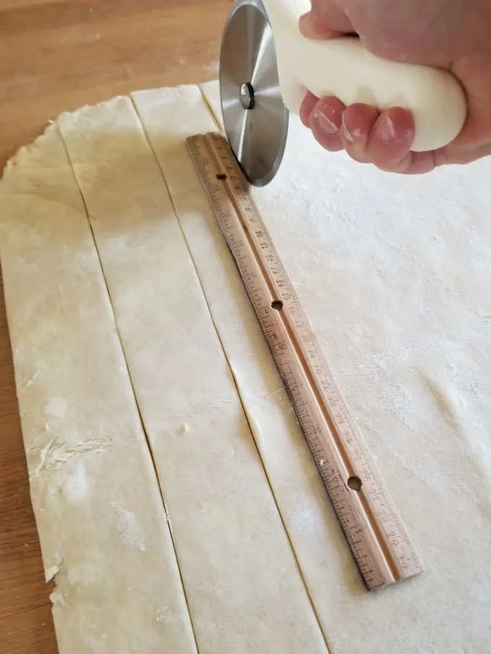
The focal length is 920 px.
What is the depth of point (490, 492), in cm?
46.8
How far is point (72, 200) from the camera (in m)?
0.57
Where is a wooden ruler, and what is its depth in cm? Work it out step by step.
Location: (306, 375)
Opposite edges: (201, 137), (396, 580)
Apparent span = sqrt((396 - 201)**2 + (580 - 137)**2) = 484 px
Real span ~ 26.0 cm
Depth = focal length * real span / apparent span = 920 * 26.0 / 484 = 49.4 cm
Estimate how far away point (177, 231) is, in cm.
55.6
